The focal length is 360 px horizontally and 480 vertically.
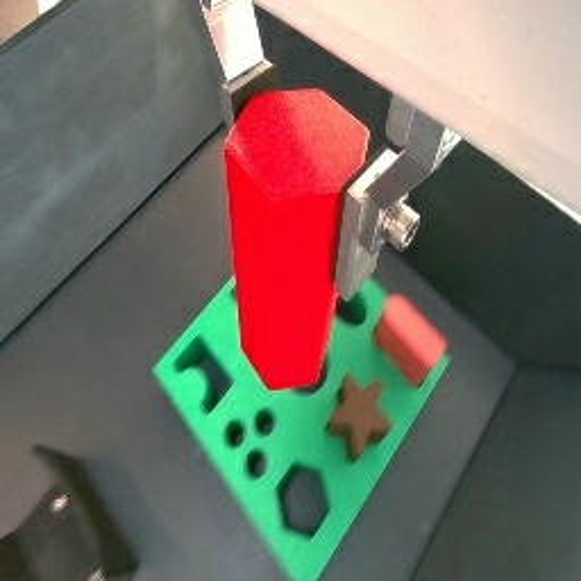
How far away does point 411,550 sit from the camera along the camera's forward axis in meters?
0.363

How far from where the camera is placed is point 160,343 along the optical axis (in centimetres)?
45.3

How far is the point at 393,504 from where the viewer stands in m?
0.378

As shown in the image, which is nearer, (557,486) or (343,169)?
(343,169)

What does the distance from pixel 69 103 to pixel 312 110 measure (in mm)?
475

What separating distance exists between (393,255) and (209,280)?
25.2 cm

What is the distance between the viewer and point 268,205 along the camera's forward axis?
0.112 meters

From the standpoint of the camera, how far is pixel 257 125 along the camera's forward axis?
0.126 meters

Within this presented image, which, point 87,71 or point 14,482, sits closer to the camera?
point 14,482

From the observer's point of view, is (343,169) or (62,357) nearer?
(343,169)

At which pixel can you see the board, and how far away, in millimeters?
(237, 398), 375 millimeters

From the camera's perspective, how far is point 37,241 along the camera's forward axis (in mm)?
465

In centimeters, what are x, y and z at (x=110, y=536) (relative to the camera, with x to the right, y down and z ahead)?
(-17.4, 18.6, 35.2)

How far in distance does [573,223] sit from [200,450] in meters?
0.411

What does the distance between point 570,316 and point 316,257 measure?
14.03 inches

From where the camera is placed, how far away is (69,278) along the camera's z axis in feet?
1.610

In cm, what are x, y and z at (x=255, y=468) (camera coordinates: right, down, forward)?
(-3.2, 14.9, 39.2)

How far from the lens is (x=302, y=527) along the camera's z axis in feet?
1.231
